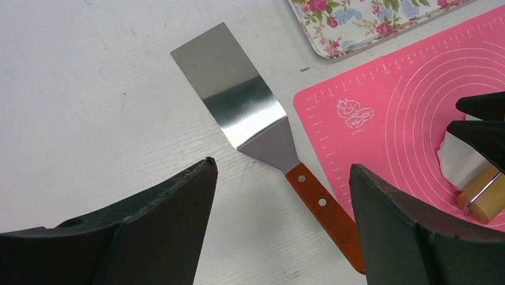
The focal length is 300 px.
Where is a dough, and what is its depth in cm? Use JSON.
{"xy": [455, 161], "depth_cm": 36.4}
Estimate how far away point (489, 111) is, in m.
0.291
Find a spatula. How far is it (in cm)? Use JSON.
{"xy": [239, 107], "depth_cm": 34.1}
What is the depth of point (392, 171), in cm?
35.9
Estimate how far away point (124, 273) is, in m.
0.072
